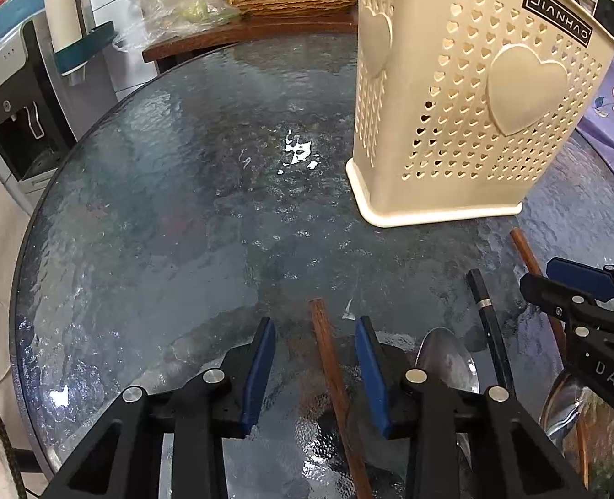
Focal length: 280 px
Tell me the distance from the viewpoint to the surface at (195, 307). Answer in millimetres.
It's about 139 millimetres away.

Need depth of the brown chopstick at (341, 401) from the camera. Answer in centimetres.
The camera is 11.3 centimetres from the brown chopstick at (341, 401).

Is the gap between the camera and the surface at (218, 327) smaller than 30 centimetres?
Yes

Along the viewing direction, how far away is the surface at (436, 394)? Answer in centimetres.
Approximately 6.5 centimetres.

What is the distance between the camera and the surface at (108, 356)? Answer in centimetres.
That's 12.1 centimetres.

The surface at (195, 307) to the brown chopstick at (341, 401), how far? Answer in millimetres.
approx 88 millimetres

